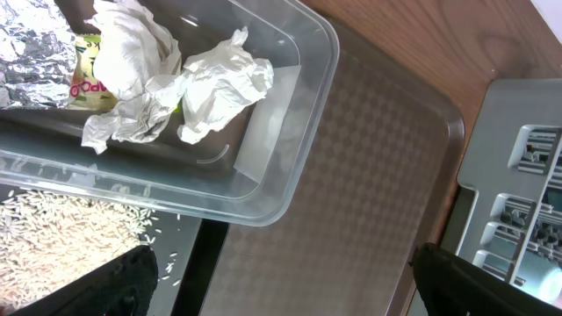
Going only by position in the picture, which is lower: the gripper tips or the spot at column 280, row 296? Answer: the spot at column 280, row 296
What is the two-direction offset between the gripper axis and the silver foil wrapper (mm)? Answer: left: 150 millimetres; up: 54 millimetres
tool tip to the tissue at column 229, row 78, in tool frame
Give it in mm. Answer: left: 34 millimetres; up: 37 millimetres; forward: 118 millimetres
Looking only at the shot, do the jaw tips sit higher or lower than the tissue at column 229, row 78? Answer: lower
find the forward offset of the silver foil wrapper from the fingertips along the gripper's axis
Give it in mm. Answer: 113 millimetres
